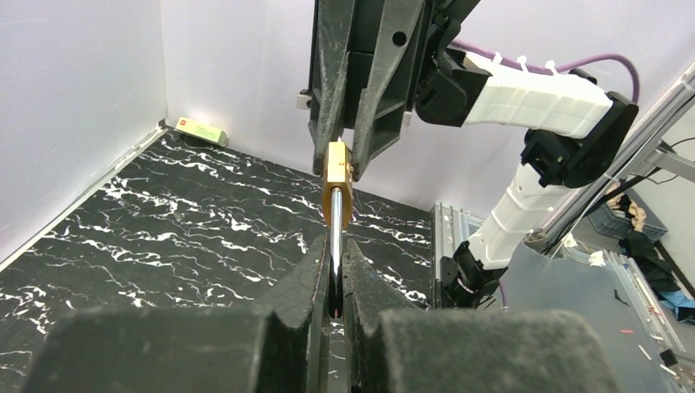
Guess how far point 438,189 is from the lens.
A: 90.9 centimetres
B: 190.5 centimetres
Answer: A
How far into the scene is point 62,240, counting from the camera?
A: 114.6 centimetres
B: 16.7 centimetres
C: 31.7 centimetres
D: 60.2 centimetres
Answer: D
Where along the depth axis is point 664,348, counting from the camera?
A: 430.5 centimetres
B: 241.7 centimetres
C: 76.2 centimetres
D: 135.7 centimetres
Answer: C
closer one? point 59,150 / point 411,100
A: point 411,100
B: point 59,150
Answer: A
